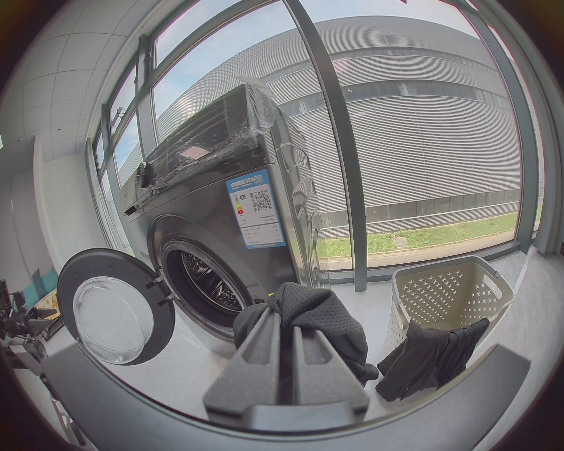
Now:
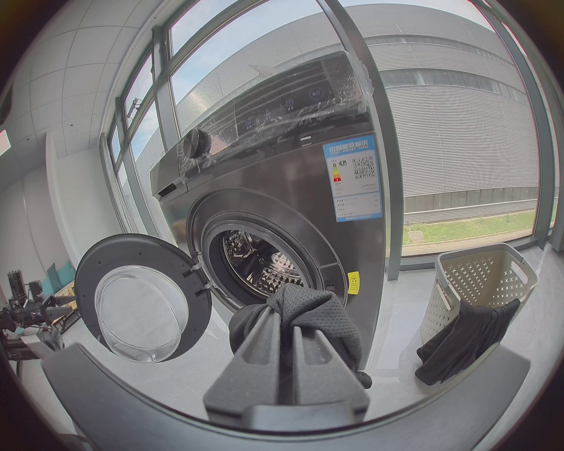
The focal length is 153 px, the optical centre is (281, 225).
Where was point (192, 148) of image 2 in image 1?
[142, 179]
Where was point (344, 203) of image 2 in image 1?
[250, 232]
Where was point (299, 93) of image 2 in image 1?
[205, 134]
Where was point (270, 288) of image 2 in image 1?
[230, 301]
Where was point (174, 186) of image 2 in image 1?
[135, 208]
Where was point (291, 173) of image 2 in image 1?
[208, 205]
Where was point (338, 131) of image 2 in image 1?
[236, 168]
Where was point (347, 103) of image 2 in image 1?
[237, 142]
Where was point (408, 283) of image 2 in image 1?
[375, 295]
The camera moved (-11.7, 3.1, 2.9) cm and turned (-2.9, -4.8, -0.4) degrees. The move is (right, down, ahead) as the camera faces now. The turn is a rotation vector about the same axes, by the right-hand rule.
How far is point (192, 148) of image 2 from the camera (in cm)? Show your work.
In image 1: (142, 179)
Lens distortion: too large to triangulate
Depth ≈ 25.5 cm
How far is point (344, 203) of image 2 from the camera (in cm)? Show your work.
In image 1: (250, 232)
Lens distortion: small
Corrected for the turn = (250, 232) rotated by (2.9, 4.8, 0.4) degrees = (263, 224)
Disparity in x = 263 - 344 = -81 px
Pixels from centre = 263 - 281 = -18 px
Depth = (focal length * move right - pixels from centre * move ahead) / disparity = (153 * (-11.7) - (-18) * 2.9) / (-81) = (-1790.1 - (-52.2)) / (-81) = -1737.9 / (-81) = 21.5 cm
